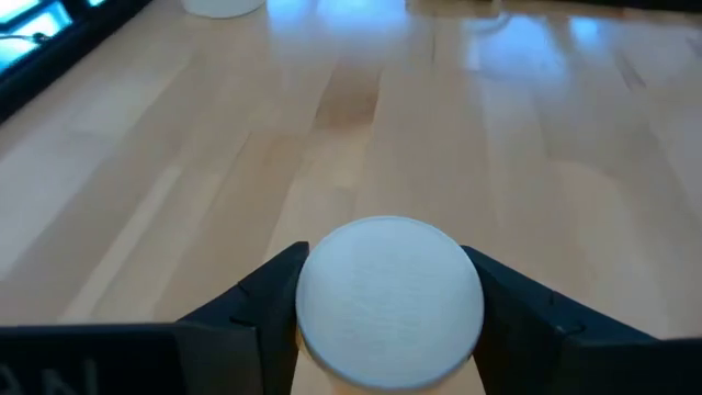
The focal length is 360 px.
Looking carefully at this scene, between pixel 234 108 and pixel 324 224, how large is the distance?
14.5 centimetres

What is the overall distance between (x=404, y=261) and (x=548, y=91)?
0.319m

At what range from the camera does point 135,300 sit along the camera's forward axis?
19.6 centimetres

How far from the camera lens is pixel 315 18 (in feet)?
1.348

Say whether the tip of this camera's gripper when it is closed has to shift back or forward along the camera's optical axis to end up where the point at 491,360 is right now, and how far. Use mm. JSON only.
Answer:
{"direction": "back", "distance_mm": 30}

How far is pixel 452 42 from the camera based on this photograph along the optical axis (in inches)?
15.16

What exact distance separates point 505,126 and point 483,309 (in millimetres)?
253

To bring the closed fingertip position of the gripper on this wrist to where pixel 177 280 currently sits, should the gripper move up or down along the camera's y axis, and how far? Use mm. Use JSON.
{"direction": "down", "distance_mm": 27}

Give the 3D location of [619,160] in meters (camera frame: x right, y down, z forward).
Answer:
(0.208, -0.032, 0.277)

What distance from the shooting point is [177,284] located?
20.3cm

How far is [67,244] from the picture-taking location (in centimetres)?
21.7

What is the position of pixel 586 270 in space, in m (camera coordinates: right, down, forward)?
(0.142, 0.043, 0.216)

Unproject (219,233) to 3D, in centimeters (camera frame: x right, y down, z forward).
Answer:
(-8.5, 2.0, 22.5)

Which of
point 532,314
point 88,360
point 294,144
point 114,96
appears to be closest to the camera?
point 88,360

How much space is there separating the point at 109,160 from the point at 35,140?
67mm

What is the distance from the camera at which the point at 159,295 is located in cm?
19.9

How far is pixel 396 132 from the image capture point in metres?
0.290

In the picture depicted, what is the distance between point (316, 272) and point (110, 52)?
393 millimetres

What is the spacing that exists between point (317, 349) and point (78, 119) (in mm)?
319

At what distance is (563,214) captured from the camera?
24.3cm

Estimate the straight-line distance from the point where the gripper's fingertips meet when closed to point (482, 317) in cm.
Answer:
3.5

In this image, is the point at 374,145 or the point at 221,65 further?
the point at 221,65

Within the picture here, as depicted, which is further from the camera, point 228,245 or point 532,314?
point 228,245

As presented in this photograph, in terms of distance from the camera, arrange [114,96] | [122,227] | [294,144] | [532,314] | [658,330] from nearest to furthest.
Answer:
[532,314] → [658,330] → [122,227] → [294,144] → [114,96]

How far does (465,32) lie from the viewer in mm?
400

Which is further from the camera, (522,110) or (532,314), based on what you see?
(522,110)

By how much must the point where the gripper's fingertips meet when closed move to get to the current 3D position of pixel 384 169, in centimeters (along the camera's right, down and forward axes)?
(1.2, -4.2, 15.4)
